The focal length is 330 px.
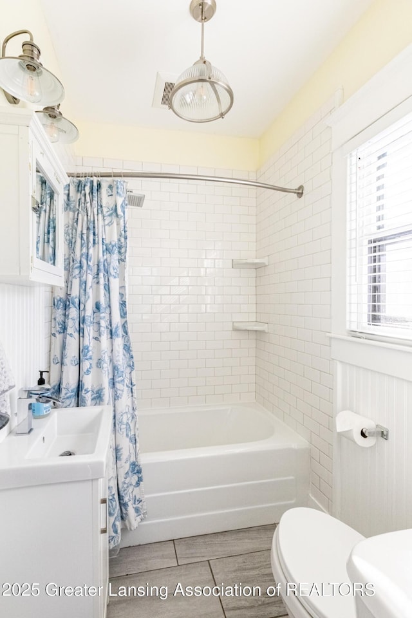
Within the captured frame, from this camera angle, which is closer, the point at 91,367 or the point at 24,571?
the point at 24,571

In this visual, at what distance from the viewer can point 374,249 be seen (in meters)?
1.68

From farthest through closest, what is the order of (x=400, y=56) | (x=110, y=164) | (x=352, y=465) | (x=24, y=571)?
1. (x=110, y=164)
2. (x=352, y=465)
3. (x=400, y=56)
4. (x=24, y=571)

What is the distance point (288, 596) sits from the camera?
1.06m

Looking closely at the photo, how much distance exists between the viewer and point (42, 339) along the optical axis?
1.84m

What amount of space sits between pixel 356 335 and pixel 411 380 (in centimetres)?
42

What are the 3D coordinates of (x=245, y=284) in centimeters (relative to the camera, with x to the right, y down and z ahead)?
(36, -23, 302)

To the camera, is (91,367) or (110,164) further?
(110,164)

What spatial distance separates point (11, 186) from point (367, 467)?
192cm

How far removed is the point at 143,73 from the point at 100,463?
2.24m

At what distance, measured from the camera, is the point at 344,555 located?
1169 millimetres

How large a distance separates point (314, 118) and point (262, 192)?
0.85 m

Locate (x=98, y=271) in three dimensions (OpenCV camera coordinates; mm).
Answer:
(-608, -213, 1887)

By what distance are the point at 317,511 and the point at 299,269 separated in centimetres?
144

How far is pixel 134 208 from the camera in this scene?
9.07 feet

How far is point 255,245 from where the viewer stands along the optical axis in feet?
9.95

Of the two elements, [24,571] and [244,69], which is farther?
[244,69]

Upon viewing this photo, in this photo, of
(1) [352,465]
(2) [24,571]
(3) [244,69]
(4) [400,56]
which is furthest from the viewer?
(3) [244,69]

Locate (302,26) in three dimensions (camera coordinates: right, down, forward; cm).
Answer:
(50, -148, 174)

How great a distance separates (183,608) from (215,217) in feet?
8.52

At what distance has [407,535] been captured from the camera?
2.67 feet

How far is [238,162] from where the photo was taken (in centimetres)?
295

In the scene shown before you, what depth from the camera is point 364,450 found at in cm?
166
